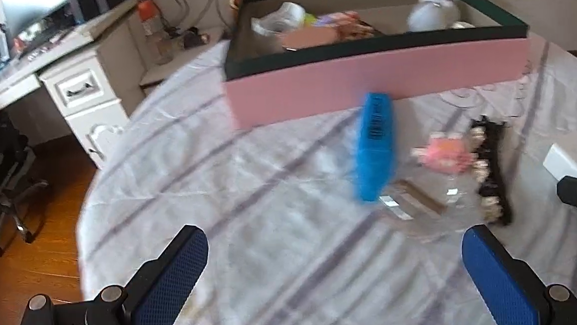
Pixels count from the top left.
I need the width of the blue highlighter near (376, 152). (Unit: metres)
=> 0.026 metres
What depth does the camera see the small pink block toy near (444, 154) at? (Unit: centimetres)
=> 18.2 centimetres
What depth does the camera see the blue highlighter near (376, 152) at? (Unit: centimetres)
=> 18.4 centimetres
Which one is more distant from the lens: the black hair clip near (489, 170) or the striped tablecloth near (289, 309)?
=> The black hair clip
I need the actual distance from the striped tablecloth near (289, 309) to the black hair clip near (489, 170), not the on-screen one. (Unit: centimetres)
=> 14.2 centimetres
